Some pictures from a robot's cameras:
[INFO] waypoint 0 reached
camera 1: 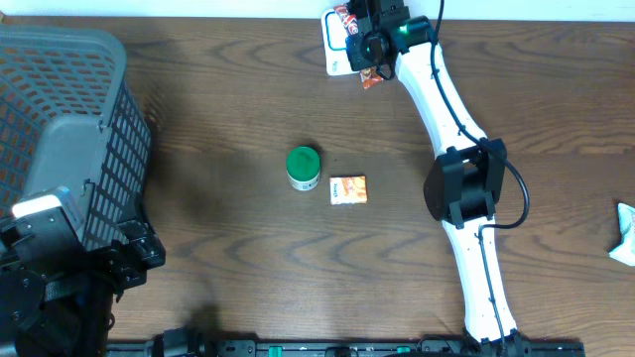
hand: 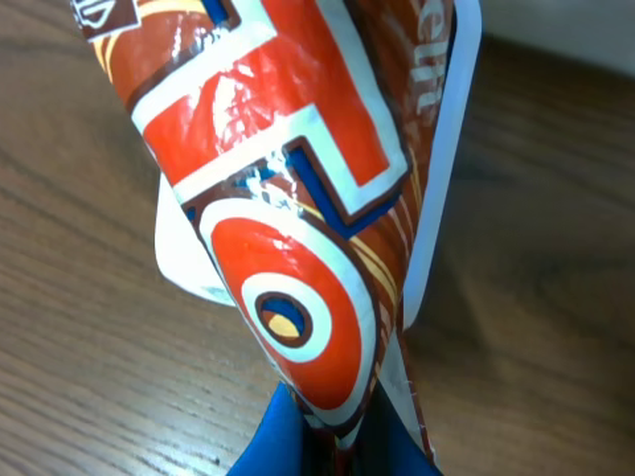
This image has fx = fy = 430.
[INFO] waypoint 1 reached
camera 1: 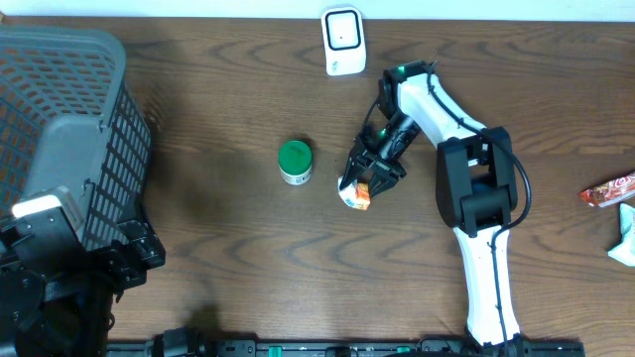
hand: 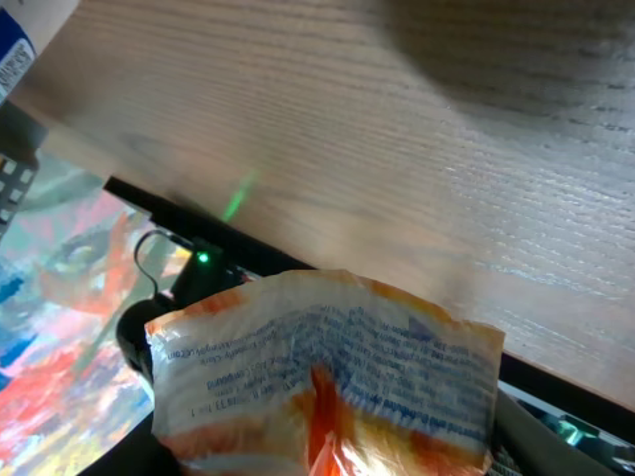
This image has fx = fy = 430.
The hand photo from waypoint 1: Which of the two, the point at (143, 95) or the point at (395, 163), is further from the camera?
The point at (143, 95).

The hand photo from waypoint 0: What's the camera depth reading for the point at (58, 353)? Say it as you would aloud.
Eight inches.

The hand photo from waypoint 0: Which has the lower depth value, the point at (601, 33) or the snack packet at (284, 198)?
The snack packet at (284, 198).

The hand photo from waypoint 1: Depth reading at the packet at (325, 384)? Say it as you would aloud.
Three inches.

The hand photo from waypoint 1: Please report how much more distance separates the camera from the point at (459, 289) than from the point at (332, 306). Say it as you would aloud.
Six inches.

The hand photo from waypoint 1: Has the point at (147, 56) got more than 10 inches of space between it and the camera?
No.

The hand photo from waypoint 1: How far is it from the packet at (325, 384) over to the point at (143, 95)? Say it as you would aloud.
Seven inches.

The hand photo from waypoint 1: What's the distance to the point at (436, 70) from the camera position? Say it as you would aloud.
Three inches.

